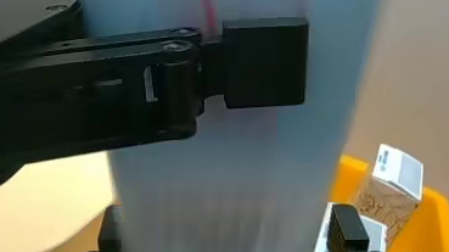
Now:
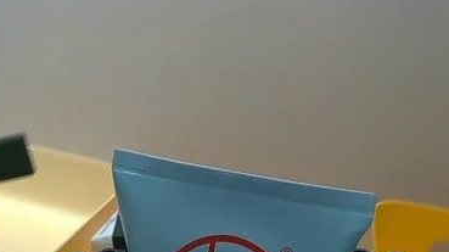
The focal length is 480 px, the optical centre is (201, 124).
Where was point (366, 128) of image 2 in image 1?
out of view
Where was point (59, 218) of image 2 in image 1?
hidden
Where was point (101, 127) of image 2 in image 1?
hidden
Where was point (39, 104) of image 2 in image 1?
out of view
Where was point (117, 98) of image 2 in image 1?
out of view
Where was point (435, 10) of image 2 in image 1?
out of view
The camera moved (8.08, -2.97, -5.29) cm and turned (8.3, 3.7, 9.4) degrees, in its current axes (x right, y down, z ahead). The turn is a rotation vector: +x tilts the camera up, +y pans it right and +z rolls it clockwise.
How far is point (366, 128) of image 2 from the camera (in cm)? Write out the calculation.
Same point in image 1: out of view, so can't triangulate
Depth by eye ≈ 46.9 cm
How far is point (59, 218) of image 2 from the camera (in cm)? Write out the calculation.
Same point in image 1: hidden, so can't triangulate
Depth by eye ≈ 57.0 cm
